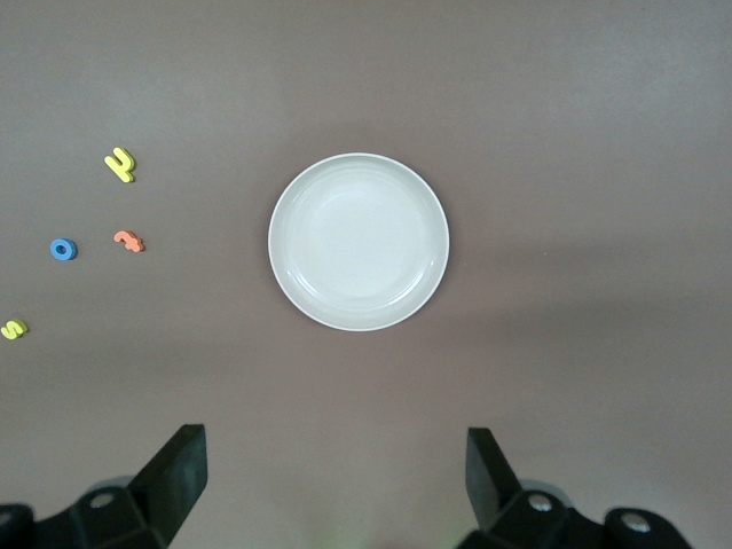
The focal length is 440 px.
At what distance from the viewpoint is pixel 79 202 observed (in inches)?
19.87

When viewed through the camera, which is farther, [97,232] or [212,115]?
[97,232]

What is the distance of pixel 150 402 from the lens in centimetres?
56.7

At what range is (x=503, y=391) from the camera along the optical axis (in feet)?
1.812

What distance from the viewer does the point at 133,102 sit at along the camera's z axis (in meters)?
0.477

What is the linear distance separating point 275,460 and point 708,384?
55.9cm

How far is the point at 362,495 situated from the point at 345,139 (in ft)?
1.509

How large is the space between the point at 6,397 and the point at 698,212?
872mm

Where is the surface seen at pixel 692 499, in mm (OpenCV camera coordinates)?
(437, 301, 584)

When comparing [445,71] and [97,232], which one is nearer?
[445,71]

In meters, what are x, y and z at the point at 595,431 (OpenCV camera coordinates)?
(0.295, 0.202, 0.564)

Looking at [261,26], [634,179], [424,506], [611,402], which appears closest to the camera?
[261,26]

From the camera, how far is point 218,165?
1.617 ft

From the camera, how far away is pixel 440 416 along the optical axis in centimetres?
56.3

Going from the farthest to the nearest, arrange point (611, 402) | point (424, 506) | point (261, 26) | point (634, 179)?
point (424, 506)
point (611, 402)
point (634, 179)
point (261, 26)

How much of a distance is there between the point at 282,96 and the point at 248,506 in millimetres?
528

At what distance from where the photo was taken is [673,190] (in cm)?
49.0

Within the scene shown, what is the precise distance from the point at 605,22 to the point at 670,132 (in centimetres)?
13.7

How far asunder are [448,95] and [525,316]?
0.268m

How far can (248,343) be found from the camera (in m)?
0.544

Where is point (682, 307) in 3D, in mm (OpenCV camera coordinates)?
(378, 40, 522)

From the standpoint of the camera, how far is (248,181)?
1.629 ft

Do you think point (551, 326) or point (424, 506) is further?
point (424, 506)
